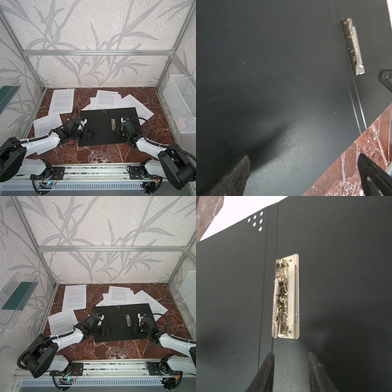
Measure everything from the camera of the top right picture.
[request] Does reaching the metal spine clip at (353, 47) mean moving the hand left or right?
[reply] right
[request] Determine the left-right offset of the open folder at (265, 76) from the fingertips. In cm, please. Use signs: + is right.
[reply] -4.1
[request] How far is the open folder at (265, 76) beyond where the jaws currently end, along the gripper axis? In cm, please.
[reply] 6.0
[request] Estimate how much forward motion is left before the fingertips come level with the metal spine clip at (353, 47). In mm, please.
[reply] 166
